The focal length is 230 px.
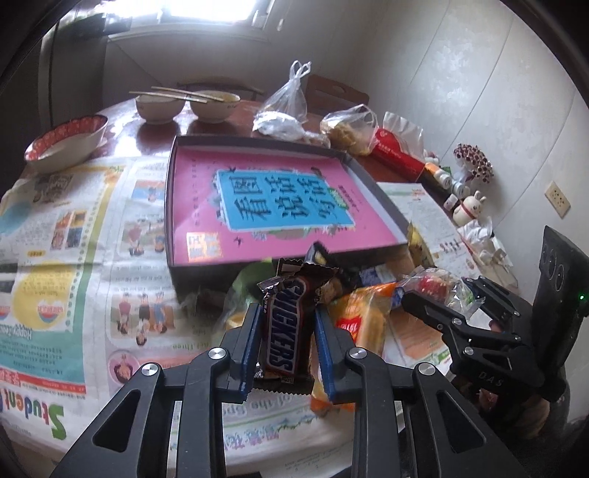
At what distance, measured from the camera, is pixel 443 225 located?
43.0cm

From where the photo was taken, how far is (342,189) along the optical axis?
0.347 metres

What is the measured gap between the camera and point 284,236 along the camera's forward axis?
0.787ft

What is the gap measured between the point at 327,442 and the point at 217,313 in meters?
0.131

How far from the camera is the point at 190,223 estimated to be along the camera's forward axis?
211 millimetres

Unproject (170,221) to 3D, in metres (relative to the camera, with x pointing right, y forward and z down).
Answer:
(-0.112, 0.190, -0.029)

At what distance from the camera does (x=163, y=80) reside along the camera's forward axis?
80.9 cm

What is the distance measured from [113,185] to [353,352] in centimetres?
31.0

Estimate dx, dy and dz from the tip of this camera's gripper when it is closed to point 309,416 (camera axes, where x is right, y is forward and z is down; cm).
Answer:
(1.4, 0.8, 8.9)

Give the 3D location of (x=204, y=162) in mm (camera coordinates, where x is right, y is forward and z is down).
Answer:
(-119, 282, -124)

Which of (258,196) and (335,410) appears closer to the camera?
(335,410)

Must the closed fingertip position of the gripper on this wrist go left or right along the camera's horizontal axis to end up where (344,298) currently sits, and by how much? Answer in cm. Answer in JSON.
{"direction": "right", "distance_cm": 4.2}

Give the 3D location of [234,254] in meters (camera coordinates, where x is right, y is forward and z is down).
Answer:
(-0.051, 0.205, 0.002)

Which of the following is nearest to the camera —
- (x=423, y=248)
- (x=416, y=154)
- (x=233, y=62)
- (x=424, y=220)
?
(x=423, y=248)

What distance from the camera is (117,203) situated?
20.3cm

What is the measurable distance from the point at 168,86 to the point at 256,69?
1.639 feet

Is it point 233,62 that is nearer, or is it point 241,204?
point 241,204

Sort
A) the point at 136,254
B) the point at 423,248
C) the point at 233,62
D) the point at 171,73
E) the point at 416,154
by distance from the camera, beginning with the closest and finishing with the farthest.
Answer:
the point at 136,254 → the point at 423,248 → the point at 416,154 → the point at 171,73 → the point at 233,62

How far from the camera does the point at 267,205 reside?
26.5 cm

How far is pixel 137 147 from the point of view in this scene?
289 millimetres

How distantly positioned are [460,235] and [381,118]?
97.0cm

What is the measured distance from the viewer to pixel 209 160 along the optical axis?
0.287 meters

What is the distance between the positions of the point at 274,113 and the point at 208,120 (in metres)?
0.143

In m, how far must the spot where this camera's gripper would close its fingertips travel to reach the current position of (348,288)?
0.068

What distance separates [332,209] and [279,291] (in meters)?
0.216

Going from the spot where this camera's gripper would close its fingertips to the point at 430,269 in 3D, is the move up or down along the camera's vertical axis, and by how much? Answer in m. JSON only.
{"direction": "up", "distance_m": 0.020}

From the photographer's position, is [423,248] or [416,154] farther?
[416,154]
